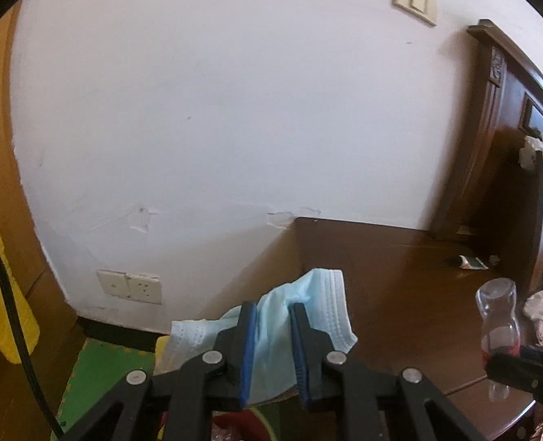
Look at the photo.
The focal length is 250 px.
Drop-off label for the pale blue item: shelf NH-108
**Question:** Which one's nearer, the surface at 363,357 or the spot near 321,305? Reply in plain English.
**Answer:** The spot near 321,305 is closest.

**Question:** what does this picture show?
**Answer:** A black gripper with a crumpled pale blue item, in front of dark wooden furniture and a marked white wall.

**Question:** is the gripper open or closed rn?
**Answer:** Partly closed, around pale blue material

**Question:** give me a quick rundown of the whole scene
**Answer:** Black gripper fingers are at the bottom of the frame with a crumpled pale blue, soft-looking item at them. Behind is a scuffed white wall with a socket plate low on the left, and dark wooden furniture fills the right side. A clear plastic bottle stands at the right edge, and there's a patch of green at the lower left.

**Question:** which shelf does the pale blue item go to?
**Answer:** It goes to shelf NH-108.

